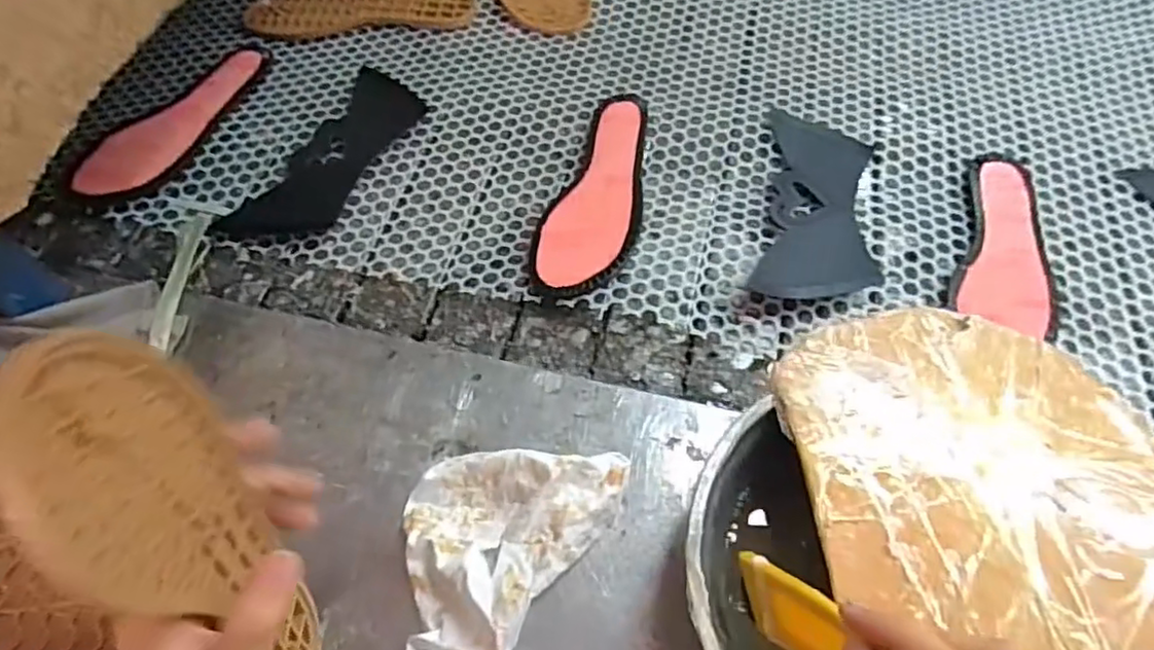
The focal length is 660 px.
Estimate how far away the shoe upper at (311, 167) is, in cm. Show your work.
Edges: (390, 76), (234, 239)
Real size ≈ 20.2 cm
Size in pixels = √((390 - 234)² + (239 - 76)²) = 226 px
Distance from the camera = focal length · real size / size in pixels = 660 · 20.2 / 226 = 59.0 cm
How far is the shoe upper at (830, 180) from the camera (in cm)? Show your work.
Edges: (786, 111), (786, 299)
Real size ≈ 15.6 cm
Size in pixels = 299 - 111 = 188 px
Distance from the camera = focal length · real size / size in pixels = 660 · 15.6 / 188 = 54.8 cm
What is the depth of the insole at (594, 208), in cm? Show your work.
Edges: (644, 102), (545, 295)
Real size ≈ 18.1 cm
Size in pixels = √((644 - 545)² + (295 - 102)²) = 217 px
Distance from the camera = focal length · real size / size in pixels = 660 · 18.1 / 217 = 55.1 cm
